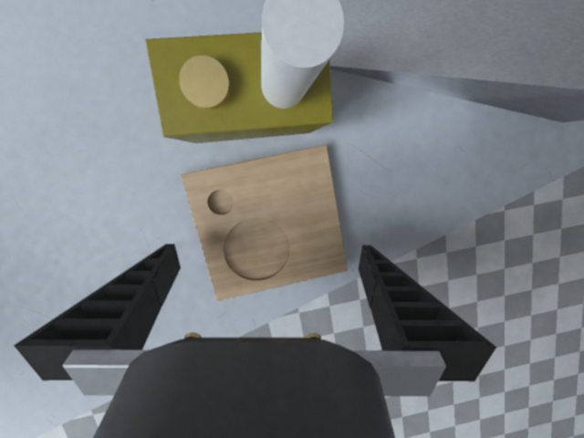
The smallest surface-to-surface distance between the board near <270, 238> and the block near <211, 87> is 0.3 inches.
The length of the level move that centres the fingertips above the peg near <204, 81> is 3.1 inches.
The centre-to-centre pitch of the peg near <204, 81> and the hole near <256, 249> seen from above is 3.1 inches.
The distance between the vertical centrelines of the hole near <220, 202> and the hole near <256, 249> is 1.4 inches.
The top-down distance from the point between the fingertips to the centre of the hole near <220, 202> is 1.4 inches.
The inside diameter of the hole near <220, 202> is 0.6 inches.
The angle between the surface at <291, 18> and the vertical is 90 deg.
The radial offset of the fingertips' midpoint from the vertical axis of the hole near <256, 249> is 0.3 inches.
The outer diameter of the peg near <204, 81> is 0.6 inches.
